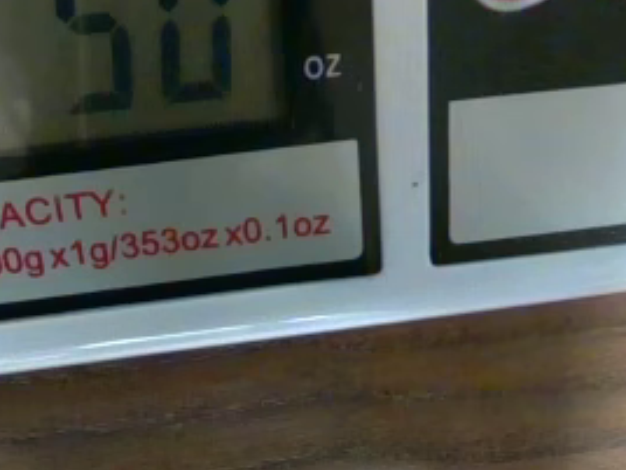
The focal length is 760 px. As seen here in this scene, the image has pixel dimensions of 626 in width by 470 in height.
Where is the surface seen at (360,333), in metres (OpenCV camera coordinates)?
(0.006, 0.013, 0.099)

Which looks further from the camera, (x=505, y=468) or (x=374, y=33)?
(x=505, y=468)

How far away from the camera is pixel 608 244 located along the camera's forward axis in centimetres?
8.6

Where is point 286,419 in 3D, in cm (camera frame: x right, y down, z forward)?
(-0.4, 2.4, 9.9)

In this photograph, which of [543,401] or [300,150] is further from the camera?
[543,401]

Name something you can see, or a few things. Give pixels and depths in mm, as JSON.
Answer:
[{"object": "scale", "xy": [59, 300], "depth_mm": 74}, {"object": "bench", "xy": [223, 440], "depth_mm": 97}]

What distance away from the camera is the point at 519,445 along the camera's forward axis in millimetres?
106

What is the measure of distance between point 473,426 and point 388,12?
57 mm

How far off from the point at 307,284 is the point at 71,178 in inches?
1.03

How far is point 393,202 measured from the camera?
3.13 inches

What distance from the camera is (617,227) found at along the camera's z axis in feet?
0.282

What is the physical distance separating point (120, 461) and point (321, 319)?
36 millimetres

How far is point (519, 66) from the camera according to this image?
7.9 cm

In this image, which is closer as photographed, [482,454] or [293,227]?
[293,227]

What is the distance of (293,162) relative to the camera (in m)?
0.076

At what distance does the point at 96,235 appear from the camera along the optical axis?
0.074 meters

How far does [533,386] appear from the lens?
0.105m

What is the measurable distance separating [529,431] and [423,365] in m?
0.018
